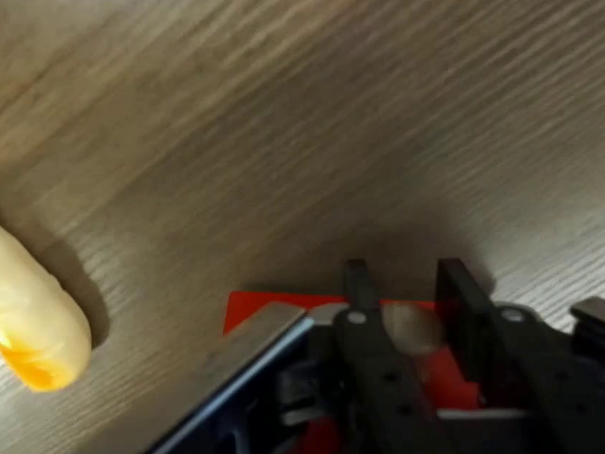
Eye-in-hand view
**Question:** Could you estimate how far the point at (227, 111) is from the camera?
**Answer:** 193 millimetres from the camera.

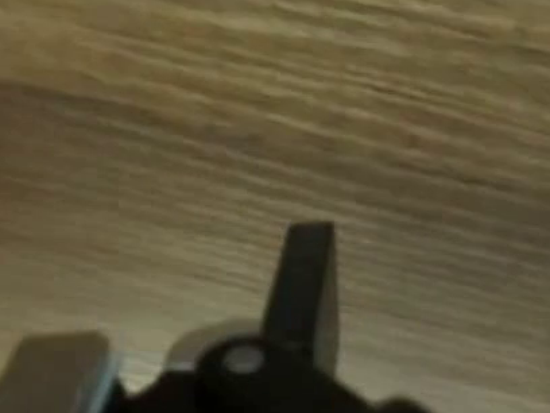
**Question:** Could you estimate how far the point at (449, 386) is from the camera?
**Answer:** 233 millimetres from the camera.

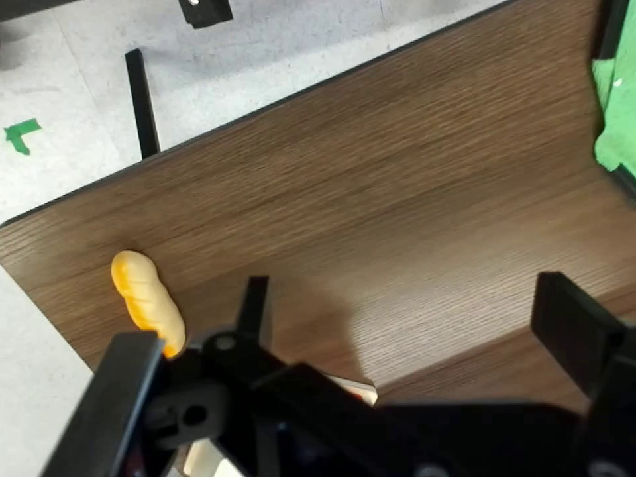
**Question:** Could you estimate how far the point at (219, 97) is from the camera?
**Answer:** 1049 millimetres from the camera.

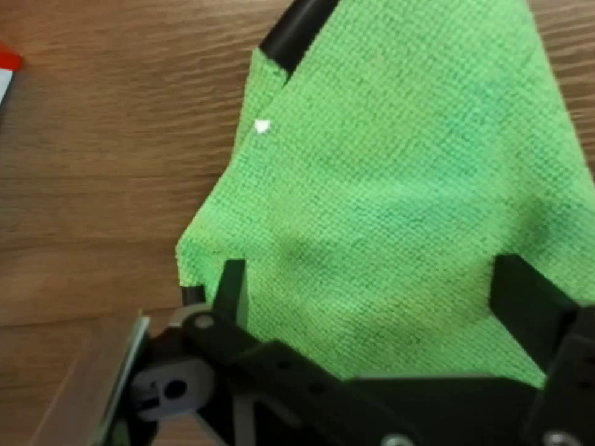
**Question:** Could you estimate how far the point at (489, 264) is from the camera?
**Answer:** 157 millimetres from the camera.

